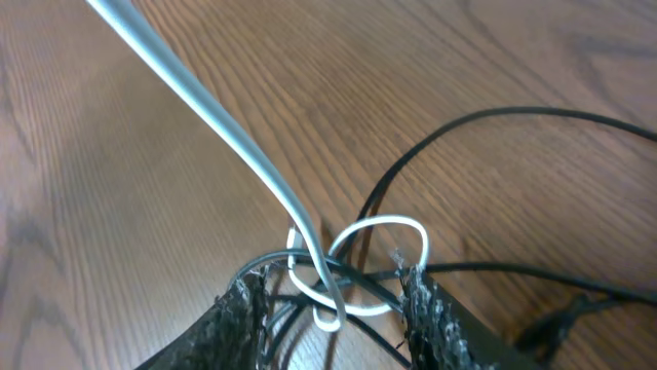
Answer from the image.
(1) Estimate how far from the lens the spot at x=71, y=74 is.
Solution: Roughly 40.3 cm from the viewpoint.
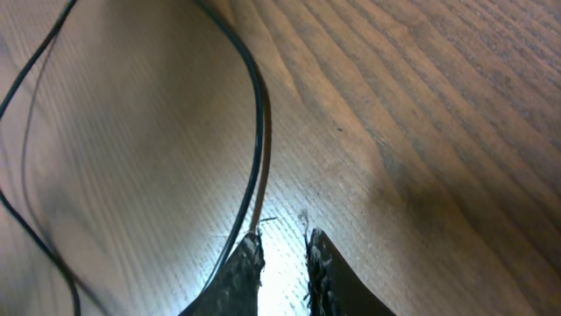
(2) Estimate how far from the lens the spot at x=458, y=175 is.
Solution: Roughly 13.9 cm from the viewpoint.
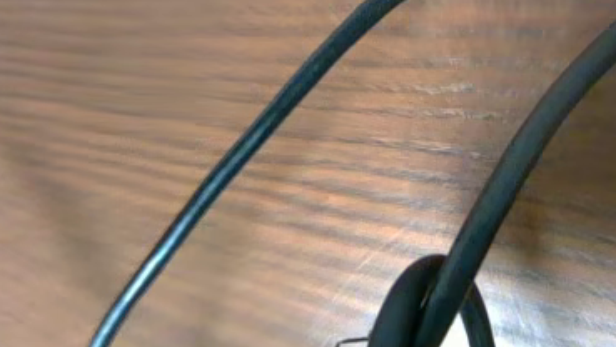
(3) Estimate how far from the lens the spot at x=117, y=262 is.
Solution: Roughly 19.3 cm from the viewpoint.
